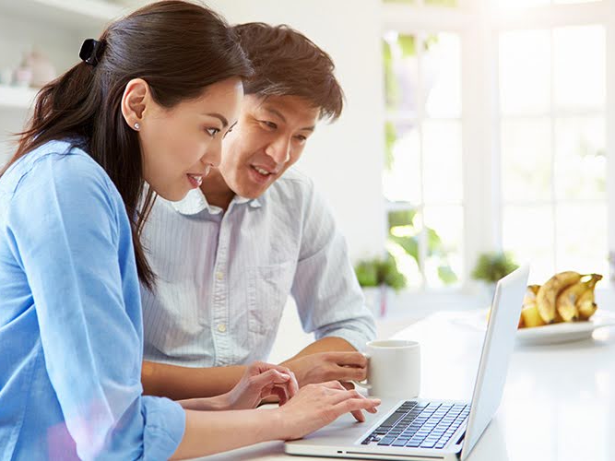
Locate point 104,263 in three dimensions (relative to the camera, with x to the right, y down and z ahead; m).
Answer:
(-0.25, 0.04, 1.02)

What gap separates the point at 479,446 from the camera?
48.1 inches

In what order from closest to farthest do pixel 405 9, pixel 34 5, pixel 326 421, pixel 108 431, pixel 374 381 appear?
1. pixel 108 431
2. pixel 326 421
3. pixel 374 381
4. pixel 34 5
5. pixel 405 9

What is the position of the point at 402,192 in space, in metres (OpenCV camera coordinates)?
(0.56, -0.22, 4.90)

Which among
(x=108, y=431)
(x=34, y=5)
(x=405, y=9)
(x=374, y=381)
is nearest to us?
(x=108, y=431)

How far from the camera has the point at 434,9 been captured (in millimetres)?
4838

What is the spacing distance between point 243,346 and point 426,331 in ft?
2.30

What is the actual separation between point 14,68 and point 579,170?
10.3 feet

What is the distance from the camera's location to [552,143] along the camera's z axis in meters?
4.87

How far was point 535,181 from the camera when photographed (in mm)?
4925

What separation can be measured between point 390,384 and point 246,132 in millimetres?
643

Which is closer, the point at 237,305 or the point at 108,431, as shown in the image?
the point at 108,431

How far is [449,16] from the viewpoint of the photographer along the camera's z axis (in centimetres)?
486

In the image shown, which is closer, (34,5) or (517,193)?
(34,5)

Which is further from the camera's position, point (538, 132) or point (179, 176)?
point (538, 132)

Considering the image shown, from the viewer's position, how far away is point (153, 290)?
1694 millimetres

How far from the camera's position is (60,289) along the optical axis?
39.0 inches

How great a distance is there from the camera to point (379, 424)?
1302 mm

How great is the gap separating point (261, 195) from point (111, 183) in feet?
2.72

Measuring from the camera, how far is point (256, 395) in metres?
1.39

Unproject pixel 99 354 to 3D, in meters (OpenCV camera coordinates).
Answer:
(-0.25, 0.15, 1.01)

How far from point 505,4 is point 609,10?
1.87 feet

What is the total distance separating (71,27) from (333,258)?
2.79 m
